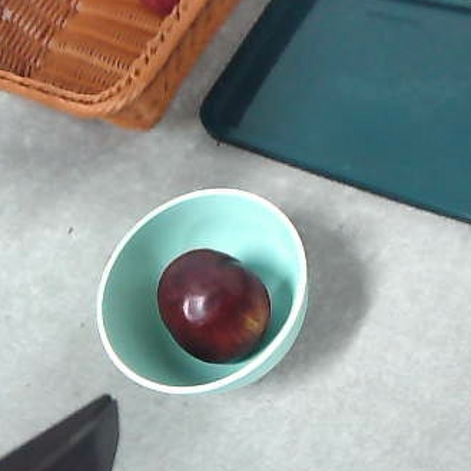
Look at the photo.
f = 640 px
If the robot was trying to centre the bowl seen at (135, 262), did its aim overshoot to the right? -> Yes
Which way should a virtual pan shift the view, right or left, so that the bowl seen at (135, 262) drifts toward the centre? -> Left
